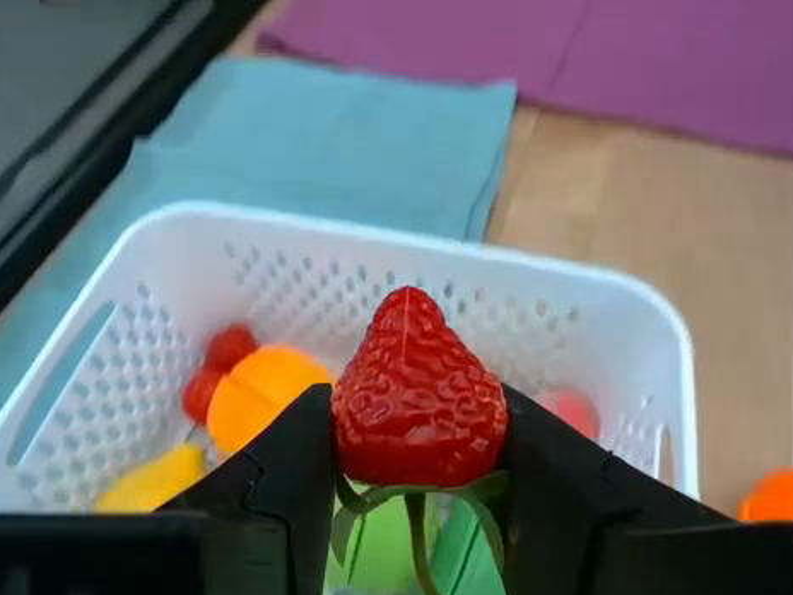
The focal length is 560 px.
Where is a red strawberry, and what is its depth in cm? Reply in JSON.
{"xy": [416, 399], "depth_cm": 8.4}
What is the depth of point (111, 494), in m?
0.200
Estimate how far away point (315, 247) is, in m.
0.206
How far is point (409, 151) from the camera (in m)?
0.340
